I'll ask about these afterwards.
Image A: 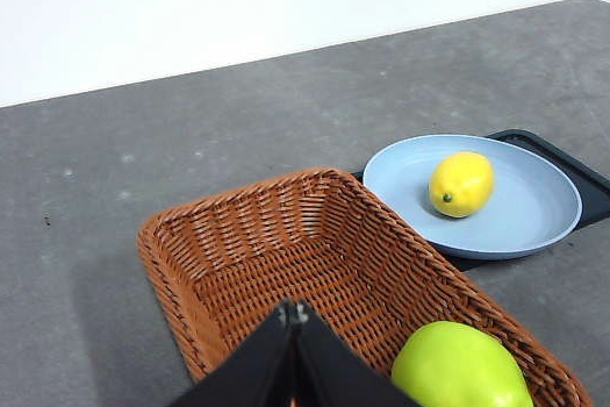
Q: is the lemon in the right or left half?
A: Right
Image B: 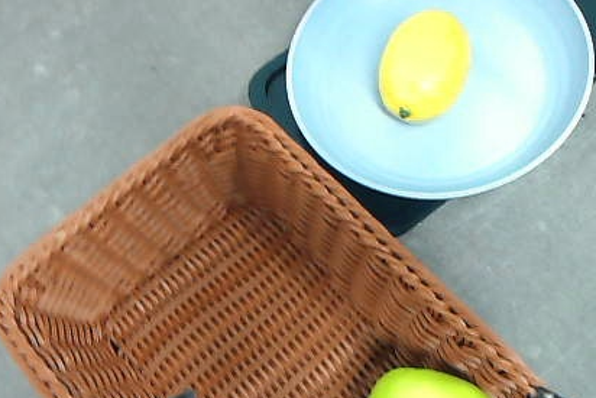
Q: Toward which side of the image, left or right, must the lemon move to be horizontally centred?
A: Left
